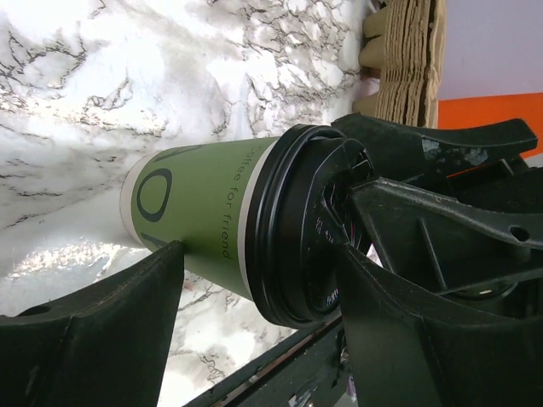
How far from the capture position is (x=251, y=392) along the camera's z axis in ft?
1.04

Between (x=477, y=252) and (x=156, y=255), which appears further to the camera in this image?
(x=477, y=252)

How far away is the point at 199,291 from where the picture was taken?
24.2 cm

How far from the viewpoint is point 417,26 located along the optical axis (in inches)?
14.62

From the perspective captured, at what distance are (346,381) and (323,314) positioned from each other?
46.2 centimetres

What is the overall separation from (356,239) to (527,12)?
0.79 metres

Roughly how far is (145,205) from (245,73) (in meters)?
0.14

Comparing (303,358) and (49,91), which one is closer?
(49,91)

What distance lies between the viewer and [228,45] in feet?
0.79

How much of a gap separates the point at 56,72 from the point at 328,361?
0.46 metres

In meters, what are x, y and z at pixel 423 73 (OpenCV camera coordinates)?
(0.173, -0.148, 0.379)

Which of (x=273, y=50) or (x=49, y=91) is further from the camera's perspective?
(x=273, y=50)

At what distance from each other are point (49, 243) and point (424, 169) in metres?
0.20

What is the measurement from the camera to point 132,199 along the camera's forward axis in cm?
17.7

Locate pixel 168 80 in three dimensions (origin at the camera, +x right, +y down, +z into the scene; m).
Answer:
(-0.062, -0.074, 0.201)

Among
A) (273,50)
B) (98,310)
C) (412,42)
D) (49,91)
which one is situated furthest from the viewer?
(412,42)

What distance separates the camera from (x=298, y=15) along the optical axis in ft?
1.01

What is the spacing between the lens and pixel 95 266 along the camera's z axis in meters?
0.18

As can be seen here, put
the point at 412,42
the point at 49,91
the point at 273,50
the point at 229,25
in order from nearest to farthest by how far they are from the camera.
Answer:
the point at 49,91
the point at 229,25
the point at 273,50
the point at 412,42

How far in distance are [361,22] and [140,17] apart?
1.112 feet

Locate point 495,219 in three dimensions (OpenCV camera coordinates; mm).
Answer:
(105, 7, 153)

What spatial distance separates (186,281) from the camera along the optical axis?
23.1cm

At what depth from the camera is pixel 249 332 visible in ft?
0.98
